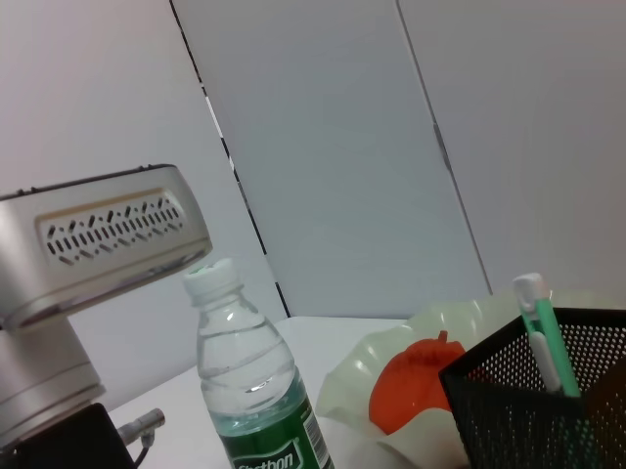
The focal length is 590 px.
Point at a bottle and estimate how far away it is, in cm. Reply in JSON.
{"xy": [261, 414], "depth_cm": 33.8}
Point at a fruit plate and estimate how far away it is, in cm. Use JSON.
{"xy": [428, 440], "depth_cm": 33.9}
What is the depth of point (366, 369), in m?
0.48
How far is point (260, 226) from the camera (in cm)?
89.6
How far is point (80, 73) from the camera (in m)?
0.79
